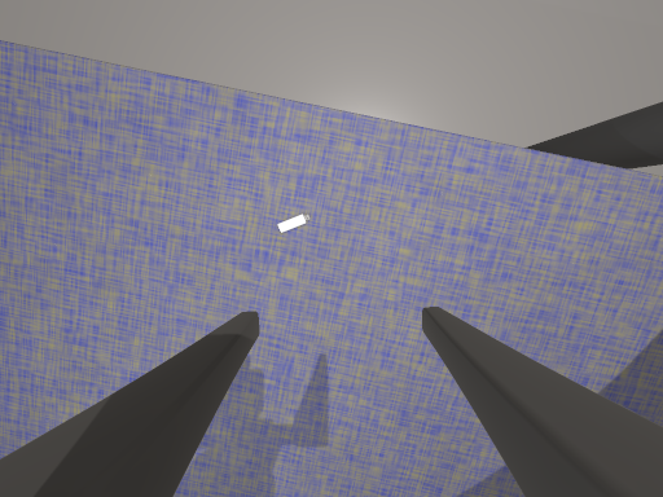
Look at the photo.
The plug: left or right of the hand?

Left

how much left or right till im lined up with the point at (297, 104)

55 mm to the left

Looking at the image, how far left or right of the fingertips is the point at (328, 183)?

13 mm to the left

